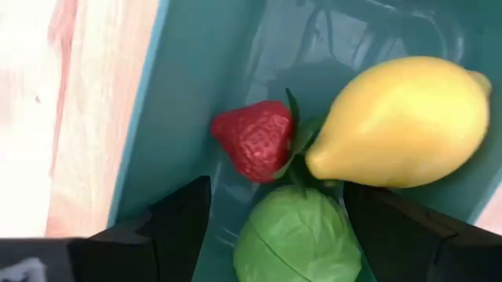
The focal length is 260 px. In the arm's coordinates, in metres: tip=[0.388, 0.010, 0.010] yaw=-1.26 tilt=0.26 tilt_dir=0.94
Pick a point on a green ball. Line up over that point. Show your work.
Green ball: pixel (294, 234)
Spot straight below the gripper: (275, 184)
Offset right in the image ≈ 0.008 m
Offset up in the image ≈ -0.008 m
Image right, in the arm's axes = (cos(yaw), sin(yaw)) = (cos(-1.26), sin(-1.26)) = (0.306, -0.952)
Image up, in the arm's axes = (-sin(yaw), cos(yaw)) = (0.952, 0.306)
Move = offset right × image right + offset up × image up = 0.008 × (0.306, -0.952) + (-0.008) × (0.952, 0.306) = (-0.005, -0.010) m
Goal = tip + move = (0.388, 0.010) + (-0.005, -0.010) = (0.383, 0.000) m
Length of the move = √((-0.005)² + (-0.010)²) = 0.011 m
Lined up to begin with (within 0.02 m)? 0.011 < 0.02, so yes
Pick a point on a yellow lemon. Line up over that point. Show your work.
Yellow lemon: pixel (404, 121)
Spot straight below the gripper: (275, 184)
Offset right in the image ≈ 0.037 m
Offset up in the image ≈ 0.030 m
Image right, in the arm's axes = (cos(yaw), sin(yaw)) = (cos(-1.26), sin(-1.26)) = (0.306, -0.952)
Image up, in the arm's axes = (-sin(yaw), cos(yaw)) = (0.952, 0.306)
Move = offset right × image right + offset up × image up = 0.037 × (0.306, -0.952) + 0.030 × (0.952, 0.306) = (0.040, -0.026) m
Goal = tip + move = (0.388, 0.010) + (0.040, -0.026) = (0.428, -0.016) m
Length of the move = √(0.040² + (-0.026)²) = 0.048 m
Lined up to begin with (within 0.02 m)? 0.048 ≥ 0.02, so no
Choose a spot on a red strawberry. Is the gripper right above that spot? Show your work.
Red strawberry: pixel (255, 140)
Spot straight below the gripper: (275, 184)
Offset right in the image ≈ -0.007 m
Offset up in the image ≈ 0.022 m
Image right, in the arm's axes = (cos(yaw), sin(yaw)) = (cos(-1.26), sin(-1.26)) = (0.306, -0.952)
Image up, in the arm's axes = (-sin(yaw), cos(yaw)) = (0.952, 0.306)
Move = offset right × image right + offset up × image up = -0.007 × (0.306, -0.952) + 0.022 × (0.952, 0.306) = (0.019, 0.013) m
Goal = tip + move = (0.388, 0.010) + (0.019, 0.013) = (0.407, 0.023) m
Length of the move = √(0.019² + 0.013²) = 0.023 m
Lined up (within 0.02 m)? 0.023 ≥ 0.02, so no
